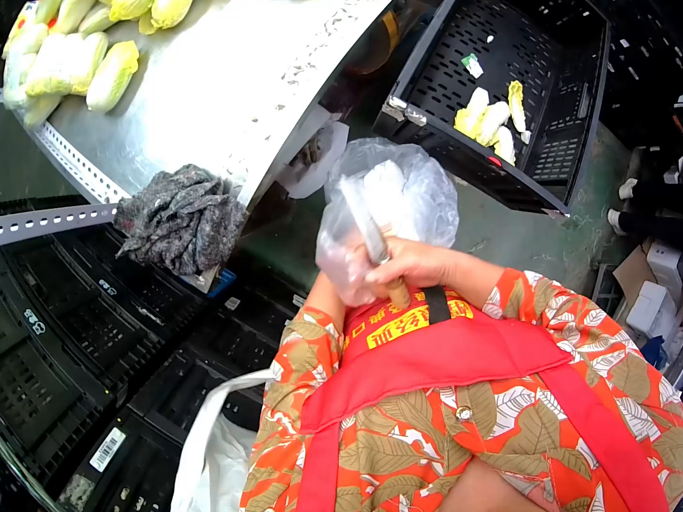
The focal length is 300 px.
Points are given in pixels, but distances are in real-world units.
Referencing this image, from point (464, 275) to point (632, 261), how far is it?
1.323 m

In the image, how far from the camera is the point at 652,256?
839mm

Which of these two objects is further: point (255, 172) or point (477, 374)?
point (255, 172)

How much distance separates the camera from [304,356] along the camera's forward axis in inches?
13.97

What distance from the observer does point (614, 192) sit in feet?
3.352

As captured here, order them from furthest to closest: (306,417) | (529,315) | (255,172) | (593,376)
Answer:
(255,172)
(529,315)
(306,417)
(593,376)

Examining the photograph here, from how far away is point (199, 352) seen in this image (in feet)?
1.700

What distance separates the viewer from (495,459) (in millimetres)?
136

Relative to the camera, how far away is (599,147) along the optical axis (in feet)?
3.148

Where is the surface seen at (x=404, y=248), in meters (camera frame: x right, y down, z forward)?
(0.074, -0.008, 0.344)

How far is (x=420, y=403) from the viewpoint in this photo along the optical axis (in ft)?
0.672

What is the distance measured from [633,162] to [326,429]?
5.804ft

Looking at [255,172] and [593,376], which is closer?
[593,376]

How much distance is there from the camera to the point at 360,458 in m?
0.175

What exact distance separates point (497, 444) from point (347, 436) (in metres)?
0.114

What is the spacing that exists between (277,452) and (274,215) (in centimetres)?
67.8

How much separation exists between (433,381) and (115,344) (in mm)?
520

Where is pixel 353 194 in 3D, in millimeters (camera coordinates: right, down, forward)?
(11, -61, 295)

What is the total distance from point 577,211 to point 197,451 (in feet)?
5.302

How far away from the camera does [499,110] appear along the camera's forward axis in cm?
55.1

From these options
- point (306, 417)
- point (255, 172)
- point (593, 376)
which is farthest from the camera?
point (255, 172)

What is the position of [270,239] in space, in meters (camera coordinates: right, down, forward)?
(-0.273, -0.061, 1.115)

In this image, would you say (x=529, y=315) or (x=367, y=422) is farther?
(x=529, y=315)
